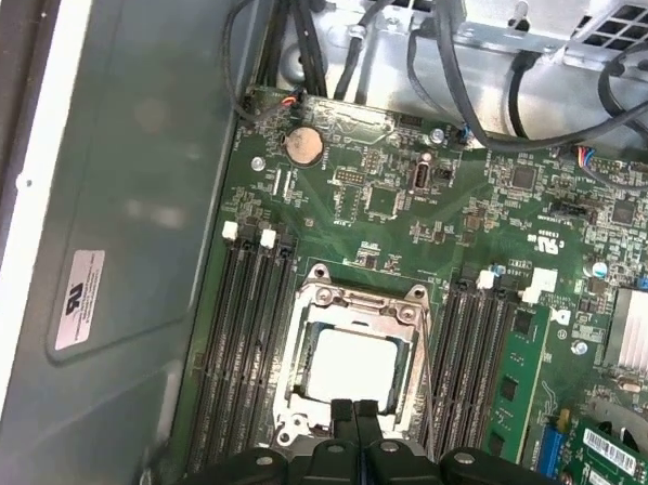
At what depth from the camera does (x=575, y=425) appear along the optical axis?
0.689 ft

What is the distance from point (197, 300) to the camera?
240mm

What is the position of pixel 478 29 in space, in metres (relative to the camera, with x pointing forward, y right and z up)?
(0.164, 0.059, 0.081)

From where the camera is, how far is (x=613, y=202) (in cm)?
23.5

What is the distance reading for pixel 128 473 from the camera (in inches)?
7.95

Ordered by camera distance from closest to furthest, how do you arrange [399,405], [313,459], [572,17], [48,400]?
[313,459]
[48,400]
[572,17]
[399,405]

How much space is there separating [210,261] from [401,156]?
12.1cm

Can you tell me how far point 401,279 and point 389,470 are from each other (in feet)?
0.472

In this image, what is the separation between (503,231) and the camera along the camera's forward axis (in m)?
0.236

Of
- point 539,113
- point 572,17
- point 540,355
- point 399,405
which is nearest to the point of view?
point 572,17

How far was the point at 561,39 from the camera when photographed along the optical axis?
0.159 metres

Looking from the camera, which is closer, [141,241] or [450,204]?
[141,241]

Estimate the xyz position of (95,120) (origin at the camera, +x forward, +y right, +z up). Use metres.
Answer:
(0.120, -0.063, 0.034)

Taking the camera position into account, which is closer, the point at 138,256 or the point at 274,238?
the point at 138,256

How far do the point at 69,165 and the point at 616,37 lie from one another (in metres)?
0.271

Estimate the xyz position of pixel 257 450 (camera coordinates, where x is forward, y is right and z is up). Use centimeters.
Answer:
(11.3, -1.8, -5.6)

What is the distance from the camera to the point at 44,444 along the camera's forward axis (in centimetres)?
12.9

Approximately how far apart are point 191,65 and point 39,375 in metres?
0.125

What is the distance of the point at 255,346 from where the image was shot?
0.776ft

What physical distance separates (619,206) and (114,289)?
25.4 centimetres

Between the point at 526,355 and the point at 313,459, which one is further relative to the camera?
the point at 526,355

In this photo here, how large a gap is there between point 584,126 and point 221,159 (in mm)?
211

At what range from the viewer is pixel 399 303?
23.1cm
